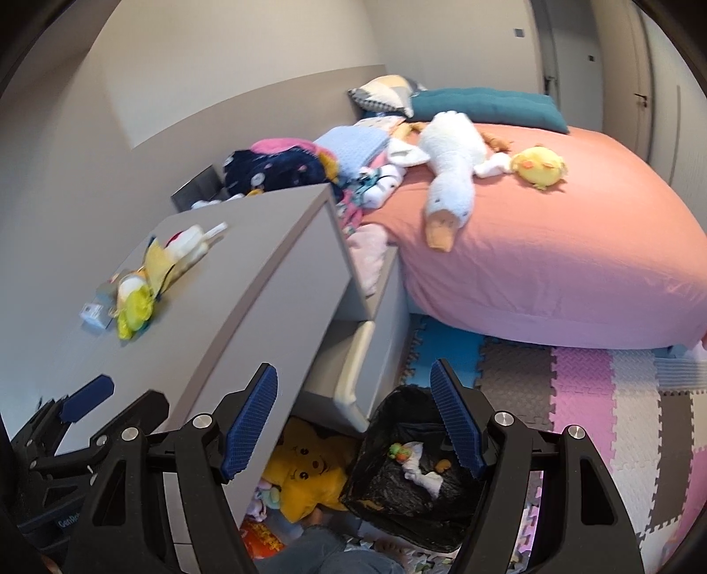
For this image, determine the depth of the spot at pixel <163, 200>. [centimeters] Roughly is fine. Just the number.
55
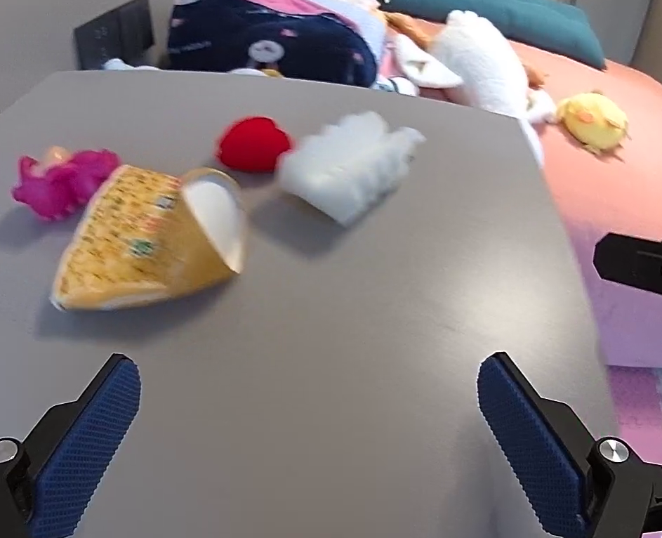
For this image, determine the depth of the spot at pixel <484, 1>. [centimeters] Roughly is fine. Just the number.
154
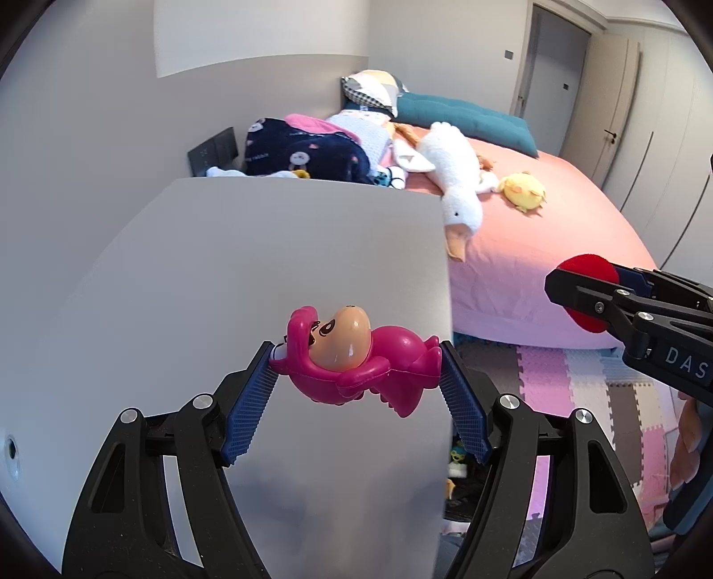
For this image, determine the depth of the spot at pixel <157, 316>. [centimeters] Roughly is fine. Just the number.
23
